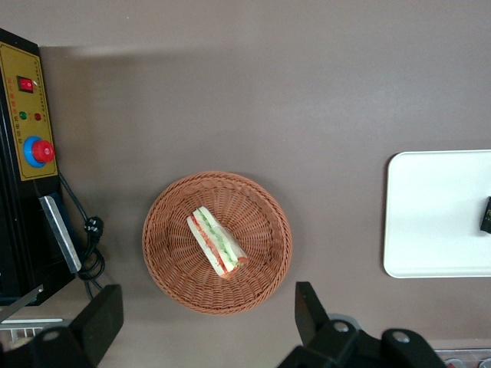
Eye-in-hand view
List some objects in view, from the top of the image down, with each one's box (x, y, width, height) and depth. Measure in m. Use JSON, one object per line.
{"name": "white tray", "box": [384, 150, 107, 128], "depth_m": 0.604}
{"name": "brown wicker basket", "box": [143, 172, 149, 142], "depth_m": 0.637}
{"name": "sandwich", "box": [187, 206, 62, 74], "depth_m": 0.532}
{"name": "small black object", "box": [84, 216, 20, 22], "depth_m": 0.617}
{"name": "white wire rack", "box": [0, 318, 70, 33], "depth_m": 0.683}

